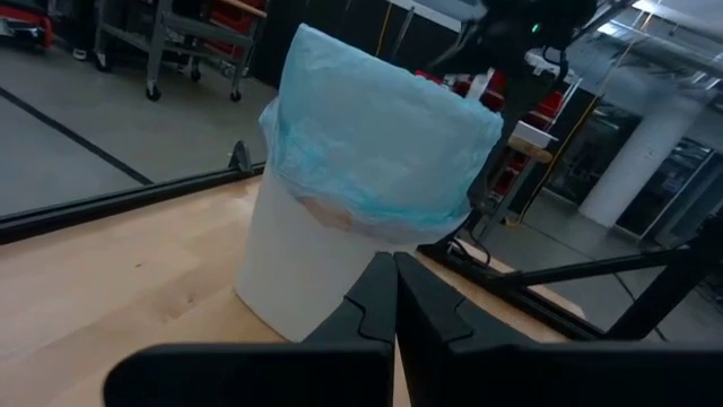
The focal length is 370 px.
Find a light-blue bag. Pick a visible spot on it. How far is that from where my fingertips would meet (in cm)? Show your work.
Where the fingertips would meet: pixel (397, 270), depth ≈ 11.0 cm
Light-blue bag: pixel (380, 141), depth ≈ 26.8 cm
Ahead = object depth − fingertip depth = 26.8 − 11.0 = 15.8 cm
Right of the fingertips ≈ 0.2 cm
Down from the fingertips ≈ -6.6 cm
Straight-line distance = √(ahead² + right² + down²) = √(15.8² + 0.2² + (-6.6)²) = 17.1 cm
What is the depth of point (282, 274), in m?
0.343
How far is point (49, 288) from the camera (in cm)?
32.1
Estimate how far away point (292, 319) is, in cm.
36.0
